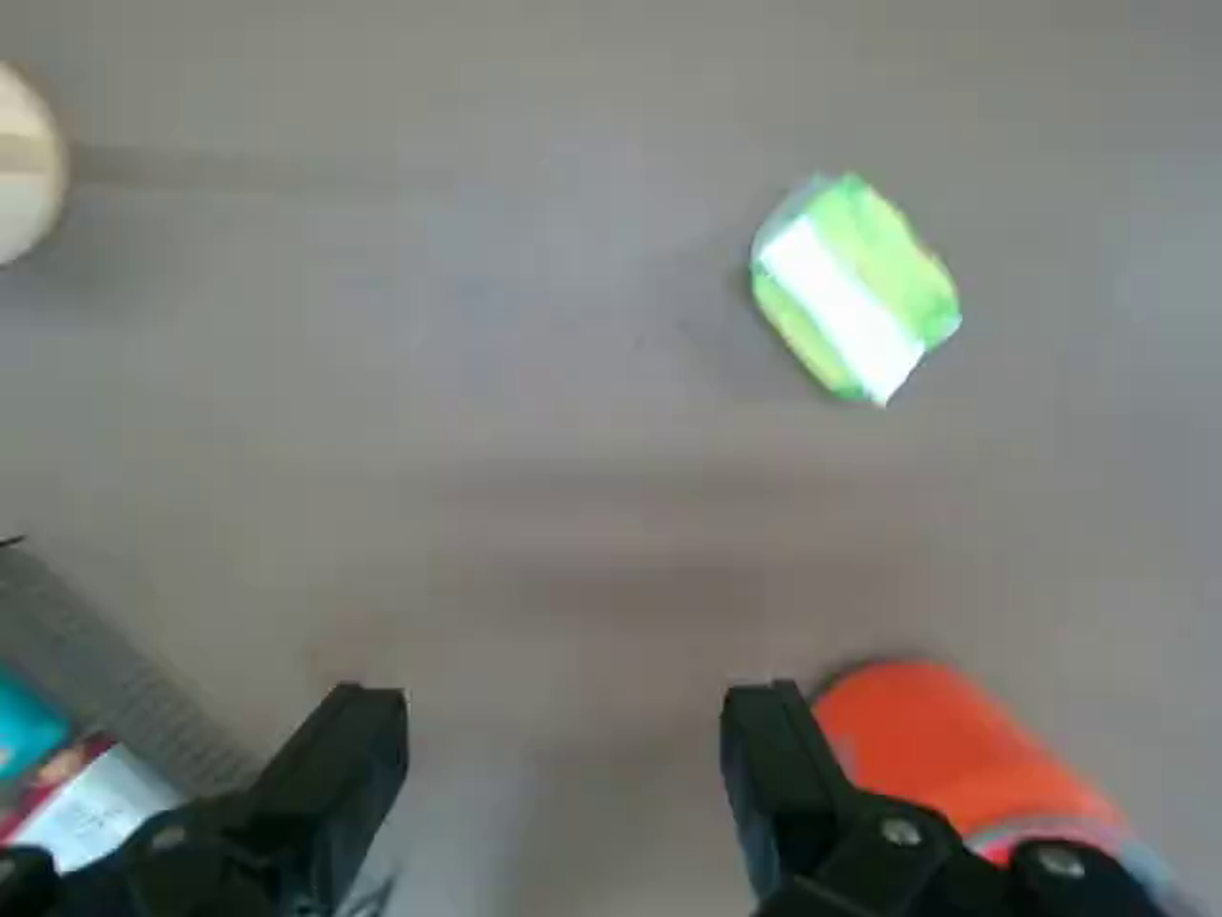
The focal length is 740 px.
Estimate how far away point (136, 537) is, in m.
0.561
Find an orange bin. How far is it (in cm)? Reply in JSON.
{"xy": [965, 751], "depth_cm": 46.1}
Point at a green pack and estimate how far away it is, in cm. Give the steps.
Position in the image: (854, 287)
Edge pixels: (774, 211), (921, 359)
Size in the image = sqrt((921 - 774)^2 + (359 - 211)^2) = 209 px
Actual size: about 14.6 cm
Distance from the camera = focal length * actual size / size in the image = 740 * 14.6 / 209 = 51.7 cm
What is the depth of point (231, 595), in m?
0.571
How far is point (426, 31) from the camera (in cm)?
51.4
